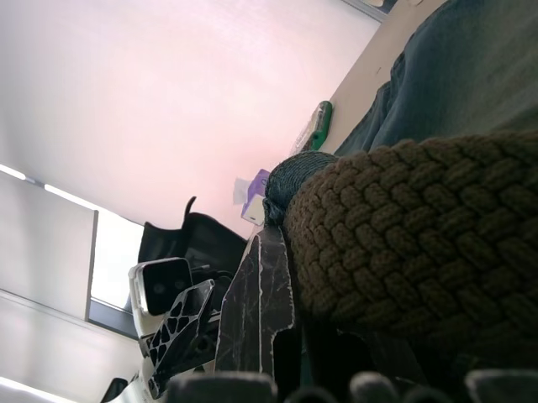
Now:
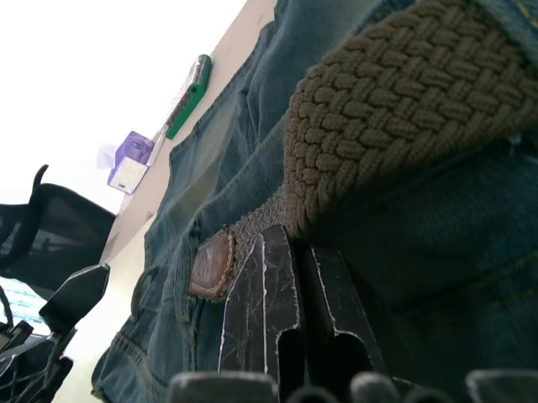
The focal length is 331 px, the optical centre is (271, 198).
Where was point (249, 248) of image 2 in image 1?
hidden
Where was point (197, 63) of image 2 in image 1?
[319, 109]
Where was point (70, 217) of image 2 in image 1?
[210, 241]
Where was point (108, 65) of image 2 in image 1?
[242, 110]
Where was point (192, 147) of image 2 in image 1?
hidden
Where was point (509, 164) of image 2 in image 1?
out of view
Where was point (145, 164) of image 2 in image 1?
hidden
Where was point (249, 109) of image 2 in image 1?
hidden
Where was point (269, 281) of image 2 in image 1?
on the gripper
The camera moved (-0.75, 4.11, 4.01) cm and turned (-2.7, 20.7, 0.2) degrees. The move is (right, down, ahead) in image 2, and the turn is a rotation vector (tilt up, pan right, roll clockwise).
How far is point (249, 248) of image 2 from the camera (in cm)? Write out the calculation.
In image 1: hidden, so can't triangulate
Depth ≈ 13.4 cm
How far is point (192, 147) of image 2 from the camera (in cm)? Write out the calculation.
In image 1: hidden, so can't triangulate
Depth ≈ 46.3 cm
